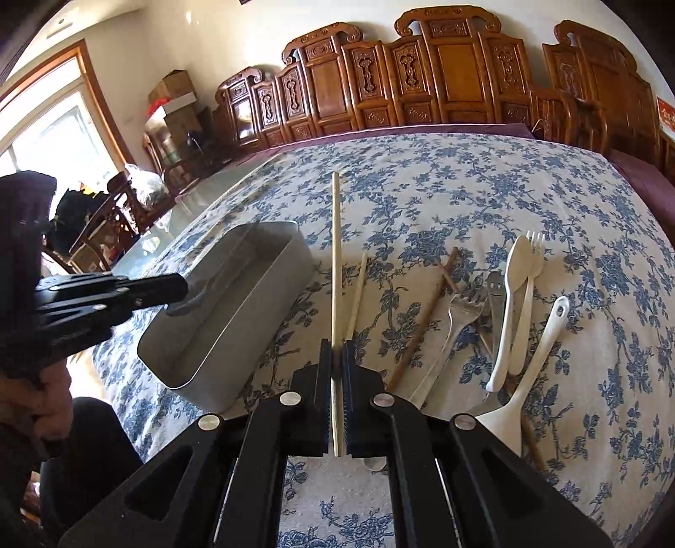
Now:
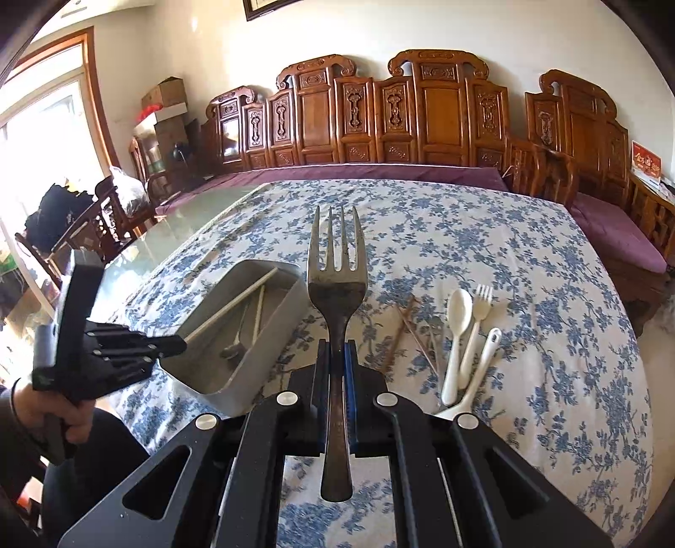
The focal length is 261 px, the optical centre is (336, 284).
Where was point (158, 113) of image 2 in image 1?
[166, 106]
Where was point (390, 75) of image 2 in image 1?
[399, 36]
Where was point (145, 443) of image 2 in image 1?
[133, 439]
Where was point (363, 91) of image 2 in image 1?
[374, 55]
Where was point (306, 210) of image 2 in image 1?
[318, 171]
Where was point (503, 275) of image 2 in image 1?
[553, 224]
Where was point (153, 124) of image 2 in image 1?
[163, 117]
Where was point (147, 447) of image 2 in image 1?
[134, 444]
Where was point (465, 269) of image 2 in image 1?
[507, 216]
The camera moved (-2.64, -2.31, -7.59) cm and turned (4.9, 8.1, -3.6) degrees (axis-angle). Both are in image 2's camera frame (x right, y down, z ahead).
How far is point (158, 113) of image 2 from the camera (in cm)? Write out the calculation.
Same point in image 1: (166, 106)
Lens distortion: too large to triangulate
Depth by eye ≈ 127.1 cm
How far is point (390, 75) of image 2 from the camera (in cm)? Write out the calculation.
Same point in image 1: (399, 36)
Lens distortion: too large to triangulate
Depth by eye ≈ 102.1 cm
